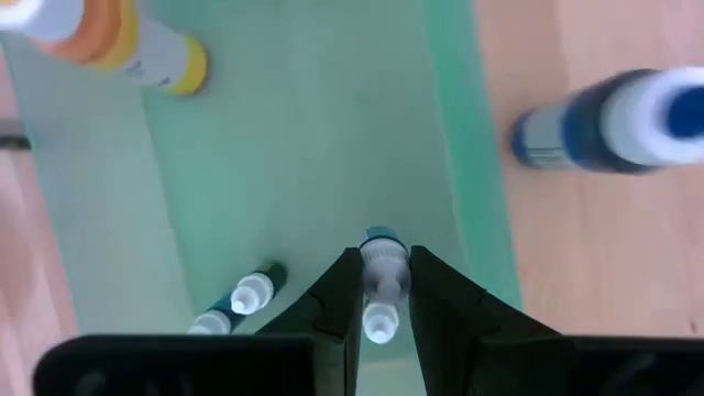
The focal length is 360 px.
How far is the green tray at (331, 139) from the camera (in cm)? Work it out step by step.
Actual size ≈ 27.5 cm
Opposite edges: (42, 180), (495, 138)
Size in the image = √((495 - 42)² + (180 - 138)²) = 455 px
Depth = focal length · actual size / size in the image = 360 · 27.5 / 455 = 21.8 cm
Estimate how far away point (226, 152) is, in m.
0.209
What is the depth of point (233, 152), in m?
0.209
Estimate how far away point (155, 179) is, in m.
0.215
